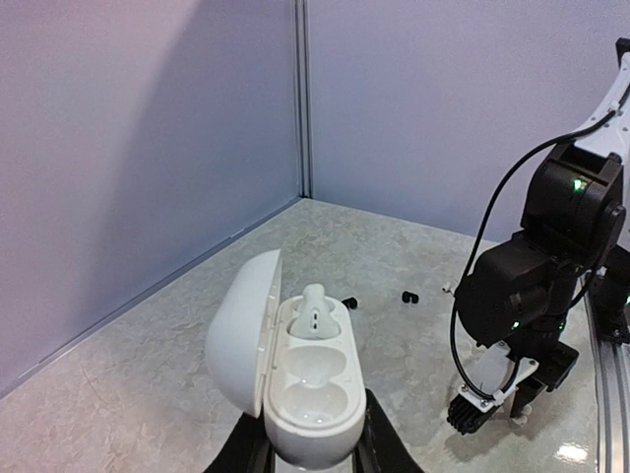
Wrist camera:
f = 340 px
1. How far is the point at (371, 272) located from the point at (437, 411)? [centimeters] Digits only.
29.4
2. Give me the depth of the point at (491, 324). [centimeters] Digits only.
21.4
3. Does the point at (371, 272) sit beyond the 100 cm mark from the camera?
no
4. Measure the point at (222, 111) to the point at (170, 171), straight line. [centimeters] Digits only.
17.1
